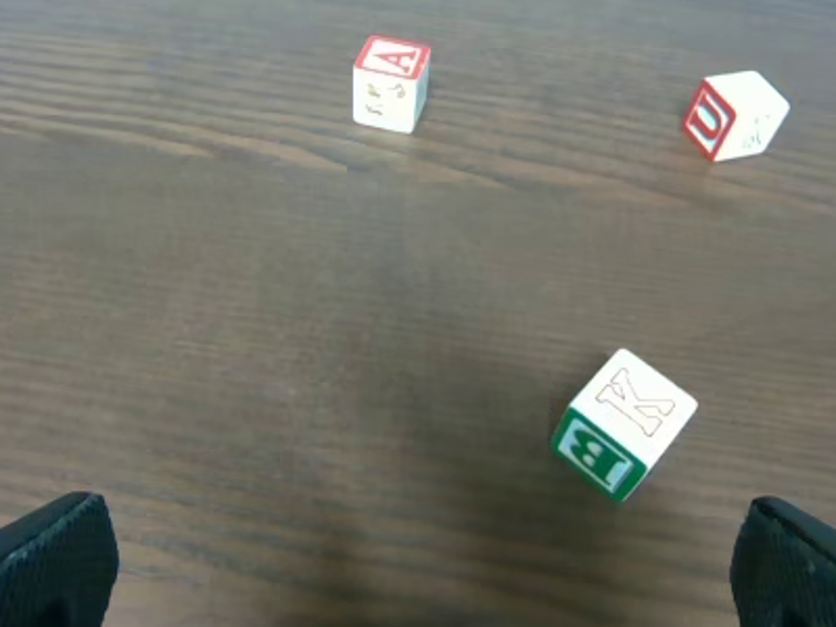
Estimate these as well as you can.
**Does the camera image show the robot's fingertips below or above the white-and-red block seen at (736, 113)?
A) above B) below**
B)

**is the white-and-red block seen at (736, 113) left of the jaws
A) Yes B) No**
B)

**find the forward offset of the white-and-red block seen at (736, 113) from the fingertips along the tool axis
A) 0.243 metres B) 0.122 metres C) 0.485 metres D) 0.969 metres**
A)

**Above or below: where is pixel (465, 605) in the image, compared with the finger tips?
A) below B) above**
A)

